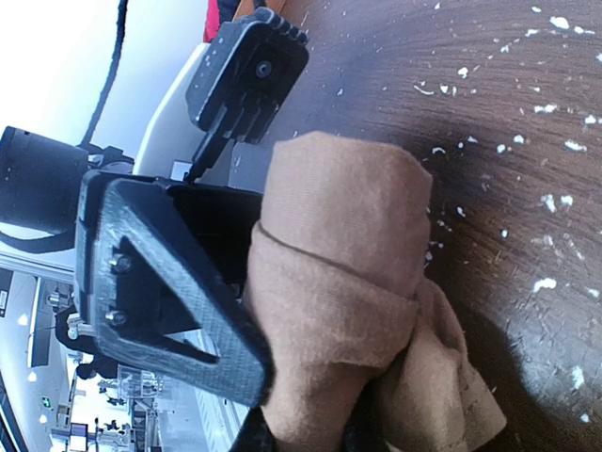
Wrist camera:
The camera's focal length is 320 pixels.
Tell me how far into the scene the surface at <483, 68> sits, measured from the camera.
A. 87 mm
B. 45 mm
=> A
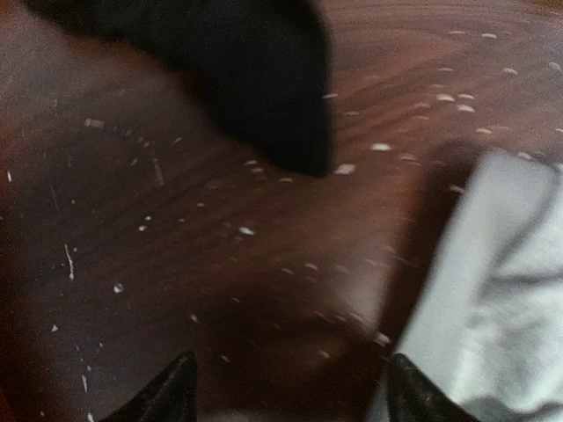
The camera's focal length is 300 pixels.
Tell me how far into the scene the surface at <158, 336> sits, measured from the camera.
A. 104 mm
B. 148 mm
=> A
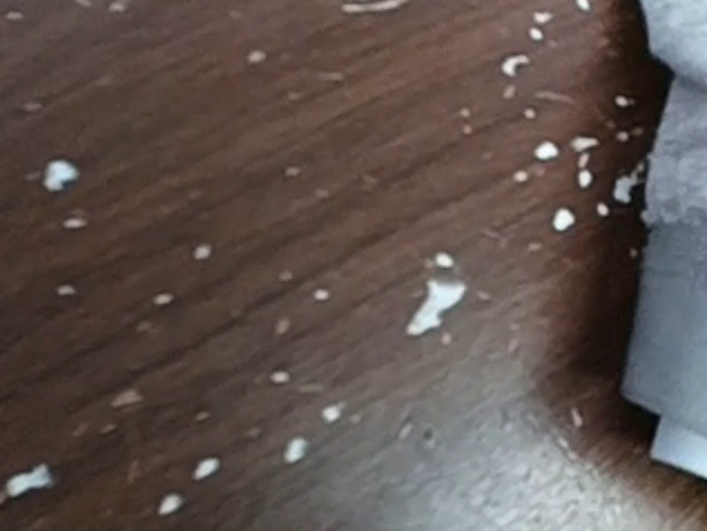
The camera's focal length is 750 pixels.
Tell me how far into the scene the surface at <340, 41> sits, measured from the camera.
A. 66 mm
B. 132 mm
=> B
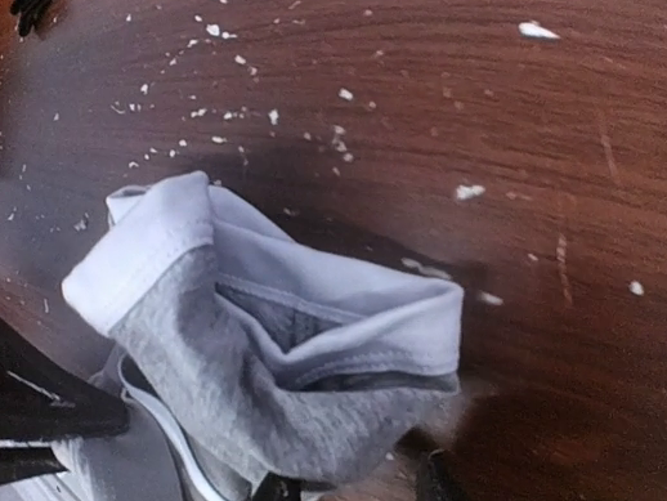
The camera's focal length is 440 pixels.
Tell me how far into the scene the surface at <234, 63> sits, measured from the camera.
A. 85 mm
B. 55 mm
C. 36 mm
D. 131 mm
=> D
